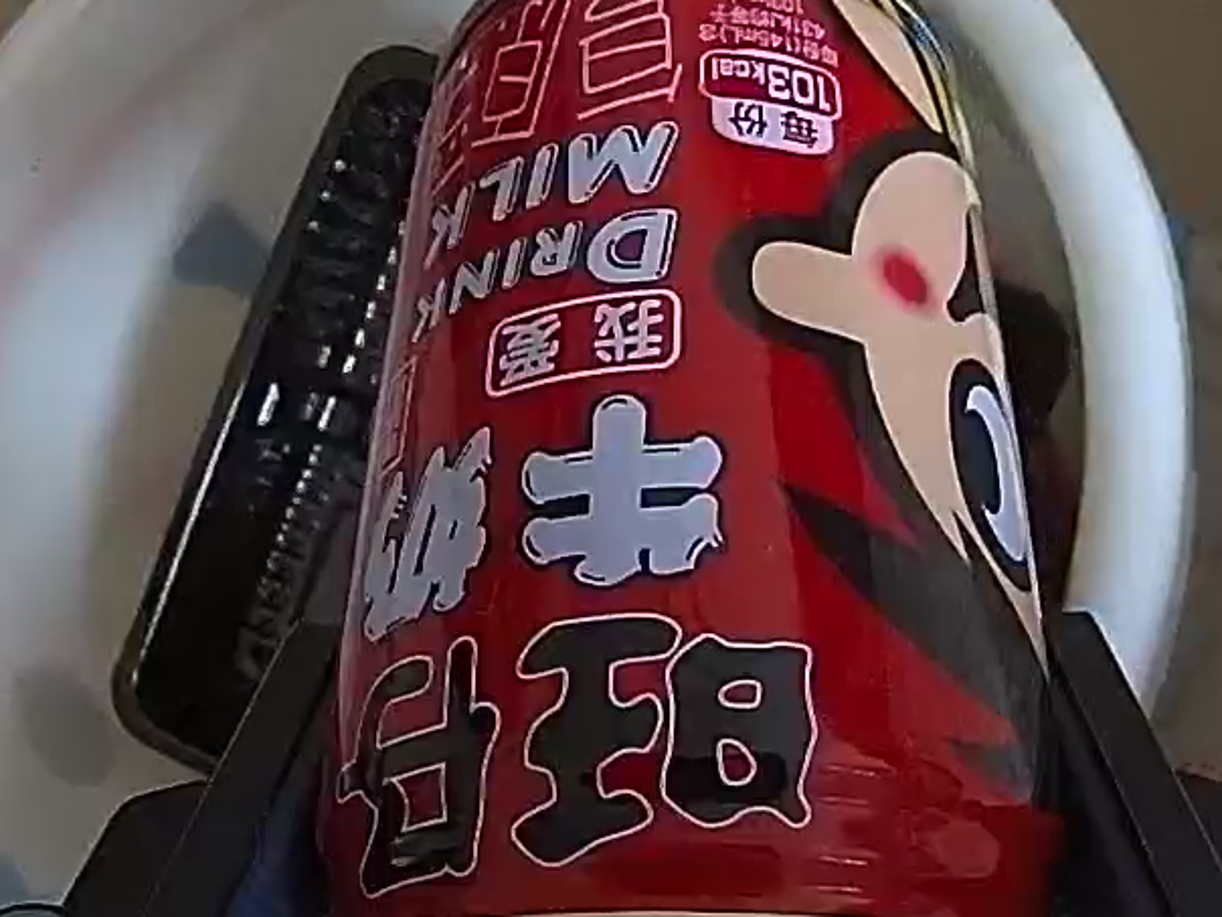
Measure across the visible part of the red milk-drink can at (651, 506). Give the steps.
Physical size ≈ 4.0 cm
Edge pixels: (367, 506), (1026, 506)
Size in the image = 1026 − 367 = 659 px
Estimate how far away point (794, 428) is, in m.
0.084
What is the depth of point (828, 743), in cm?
7.5
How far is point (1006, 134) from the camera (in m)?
0.167
